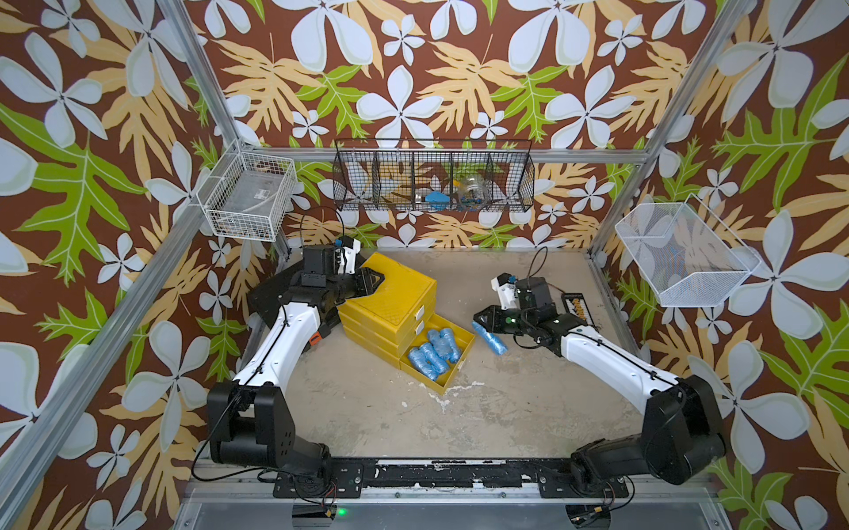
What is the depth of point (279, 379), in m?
0.461
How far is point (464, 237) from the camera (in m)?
1.229
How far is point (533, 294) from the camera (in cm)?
66.7
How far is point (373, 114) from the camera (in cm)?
87.5
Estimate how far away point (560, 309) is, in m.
1.071
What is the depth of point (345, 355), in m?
0.974
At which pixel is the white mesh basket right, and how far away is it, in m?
(662, 237), 0.913 m
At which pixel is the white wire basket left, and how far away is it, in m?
(245, 193), 0.871 m
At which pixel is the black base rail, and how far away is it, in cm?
(493, 478), 76.6 cm
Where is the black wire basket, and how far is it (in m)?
(394, 174), 0.982 m
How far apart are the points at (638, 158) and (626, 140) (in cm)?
6.9
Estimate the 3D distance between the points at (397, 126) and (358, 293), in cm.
49.1
